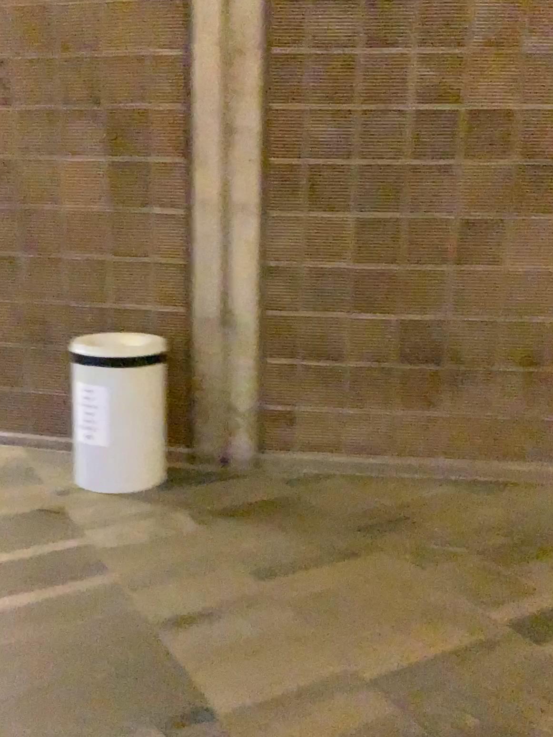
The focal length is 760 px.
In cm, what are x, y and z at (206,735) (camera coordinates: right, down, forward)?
(-18, 95, 200)

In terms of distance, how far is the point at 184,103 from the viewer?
3.71 metres

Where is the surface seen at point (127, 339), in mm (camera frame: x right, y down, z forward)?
(-738, -145, 3779)

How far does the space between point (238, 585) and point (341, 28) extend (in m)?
2.58

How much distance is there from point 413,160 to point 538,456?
5.43ft

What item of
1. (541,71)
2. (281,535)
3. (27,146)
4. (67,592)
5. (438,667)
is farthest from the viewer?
(27,146)

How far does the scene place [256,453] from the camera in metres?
4.07

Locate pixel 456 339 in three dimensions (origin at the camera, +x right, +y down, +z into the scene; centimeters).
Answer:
(92, -15, 390)

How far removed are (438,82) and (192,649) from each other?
278 cm

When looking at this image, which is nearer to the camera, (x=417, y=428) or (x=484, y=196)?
(x=484, y=196)

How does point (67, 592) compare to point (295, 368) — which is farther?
point (295, 368)

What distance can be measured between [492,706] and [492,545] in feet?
3.49

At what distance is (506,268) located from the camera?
3809 mm

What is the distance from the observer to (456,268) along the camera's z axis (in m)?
3.82

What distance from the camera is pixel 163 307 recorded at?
13.0 feet

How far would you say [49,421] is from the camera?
4270 mm

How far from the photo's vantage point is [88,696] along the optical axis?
7.03ft

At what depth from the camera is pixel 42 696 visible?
2.14m

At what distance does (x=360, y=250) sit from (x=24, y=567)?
2.15 m

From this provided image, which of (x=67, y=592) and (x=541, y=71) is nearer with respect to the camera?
(x=67, y=592)

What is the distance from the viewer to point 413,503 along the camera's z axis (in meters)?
3.60

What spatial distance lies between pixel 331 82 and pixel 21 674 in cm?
287

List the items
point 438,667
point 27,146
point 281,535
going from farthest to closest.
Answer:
point 27,146
point 281,535
point 438,667
